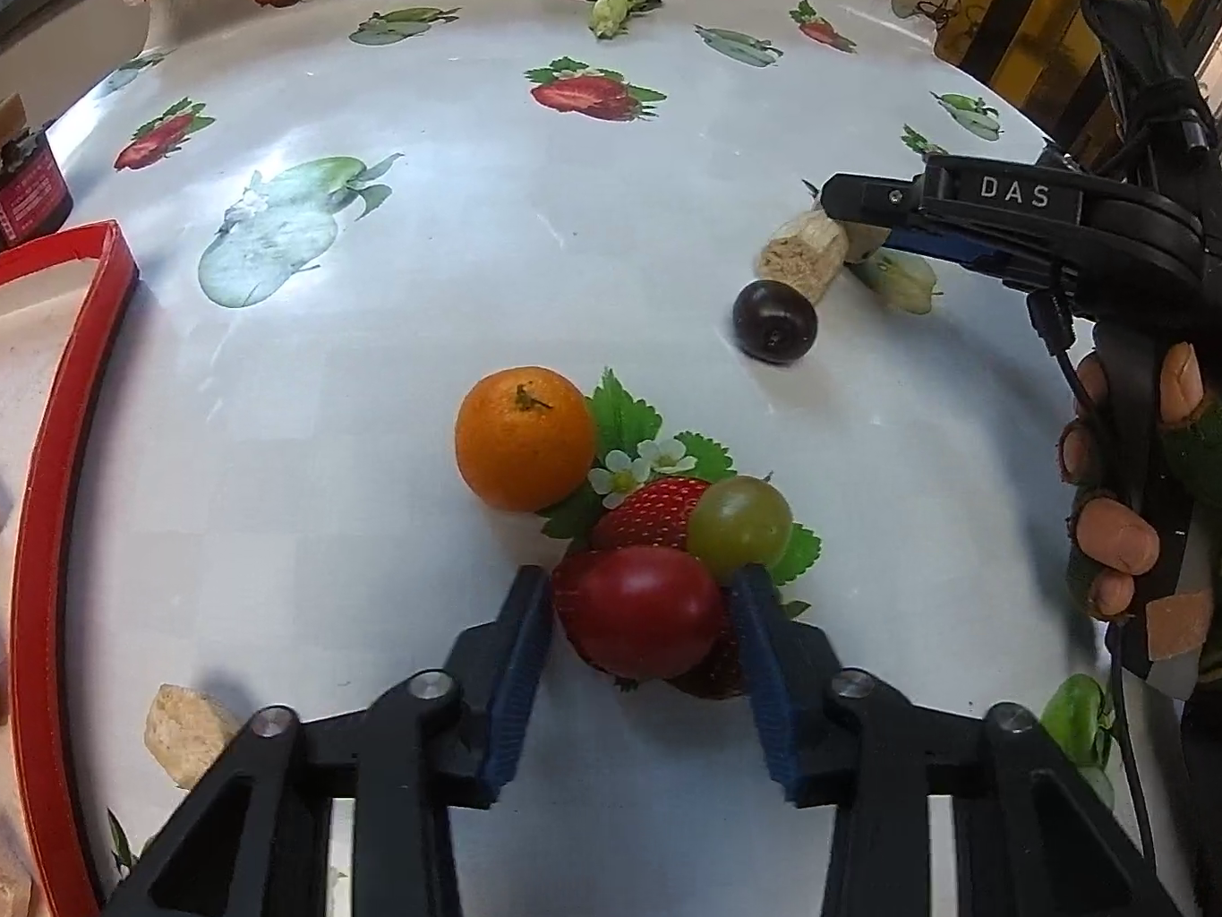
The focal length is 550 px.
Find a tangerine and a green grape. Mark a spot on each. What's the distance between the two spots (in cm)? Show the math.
Tangerine: pixel (525, 434), depth ~ 11.9 cm
Green grape: pixel (739, 523), depth ~ 12.5 cm
Difference in the image plane ~ 5.2 cm
Depth difference = 12.5 - 11.9 = 0.6 cm
Total distance = sqrt(difference in the image plane**2 + depth difference**2) = sqrt(5.2**2 + 0.6**2) = 5.2 cm
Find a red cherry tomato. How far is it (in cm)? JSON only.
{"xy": [645, 616], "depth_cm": 10.4}
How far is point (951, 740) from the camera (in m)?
0.063
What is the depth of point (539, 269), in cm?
18.2
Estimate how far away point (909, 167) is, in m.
0.303
